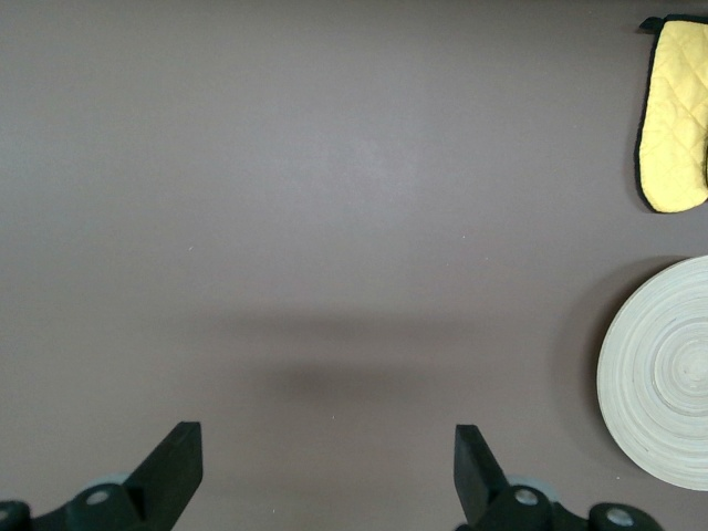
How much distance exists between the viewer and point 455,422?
21.67 inches

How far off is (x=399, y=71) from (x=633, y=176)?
31.8 cm

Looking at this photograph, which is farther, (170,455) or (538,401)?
(538,401)

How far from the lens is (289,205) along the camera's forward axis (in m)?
0.524

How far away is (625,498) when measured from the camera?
56.7cm

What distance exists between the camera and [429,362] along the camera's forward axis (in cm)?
54.3

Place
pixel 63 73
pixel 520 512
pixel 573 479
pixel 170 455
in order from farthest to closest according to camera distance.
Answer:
pixel 573 479
pixel 63 73
pixel 170 455
pixel 520 512

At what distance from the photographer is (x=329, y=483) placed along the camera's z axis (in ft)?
1.826

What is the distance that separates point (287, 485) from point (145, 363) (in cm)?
24.0

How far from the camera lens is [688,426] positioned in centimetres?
54.5

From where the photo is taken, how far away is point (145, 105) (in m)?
0.511

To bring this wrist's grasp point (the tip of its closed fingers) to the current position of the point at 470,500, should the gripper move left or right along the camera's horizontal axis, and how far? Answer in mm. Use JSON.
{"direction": "right", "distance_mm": 44}

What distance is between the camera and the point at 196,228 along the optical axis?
1.722ft

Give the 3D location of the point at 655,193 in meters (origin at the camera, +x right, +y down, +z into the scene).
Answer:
(0.364, -0.094, 0.519)

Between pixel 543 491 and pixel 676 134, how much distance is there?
1.570ft

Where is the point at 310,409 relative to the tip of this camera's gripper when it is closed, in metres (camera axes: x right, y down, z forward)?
(-0.050, 0.116, 0.383)

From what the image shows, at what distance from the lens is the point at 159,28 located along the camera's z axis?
503mm

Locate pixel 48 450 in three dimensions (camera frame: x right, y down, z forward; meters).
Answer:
(-0.397, 0.232, 0.546)

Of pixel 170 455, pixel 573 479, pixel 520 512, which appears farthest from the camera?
pixel 573 479

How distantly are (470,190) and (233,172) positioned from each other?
290 millimetres

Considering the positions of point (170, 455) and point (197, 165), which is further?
point (197, 165)

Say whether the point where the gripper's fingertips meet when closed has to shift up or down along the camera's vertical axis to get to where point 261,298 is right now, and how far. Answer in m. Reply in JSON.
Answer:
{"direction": "up", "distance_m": 0.028}

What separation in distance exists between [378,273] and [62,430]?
45.2cm

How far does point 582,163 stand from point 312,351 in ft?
1.344

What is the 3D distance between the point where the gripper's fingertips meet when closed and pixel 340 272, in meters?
0.373

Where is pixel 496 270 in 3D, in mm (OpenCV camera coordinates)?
(173, 0, 535)

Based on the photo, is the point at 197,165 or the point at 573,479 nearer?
the point at 197,165
